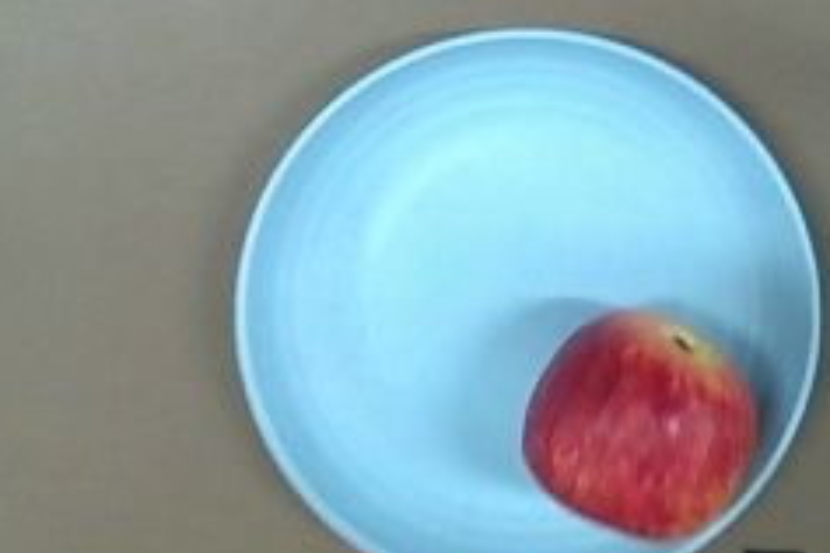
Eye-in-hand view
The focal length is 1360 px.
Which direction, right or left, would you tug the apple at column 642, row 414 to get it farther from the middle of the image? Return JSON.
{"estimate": "right"}
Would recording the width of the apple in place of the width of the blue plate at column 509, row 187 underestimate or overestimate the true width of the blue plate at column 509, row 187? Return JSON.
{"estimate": "underestimate"}
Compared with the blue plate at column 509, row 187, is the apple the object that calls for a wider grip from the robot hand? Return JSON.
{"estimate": "no"}
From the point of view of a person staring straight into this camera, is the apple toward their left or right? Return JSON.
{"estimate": "left"}
